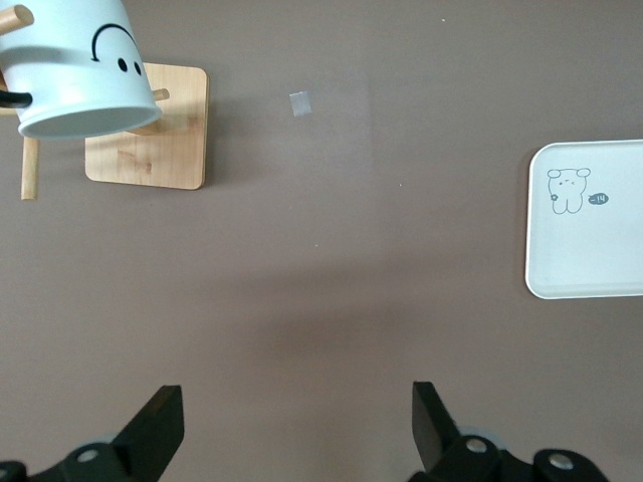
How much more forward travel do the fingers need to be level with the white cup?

9.2 cm

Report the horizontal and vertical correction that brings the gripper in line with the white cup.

Left: 14.6 cm; up: 16.8 cm

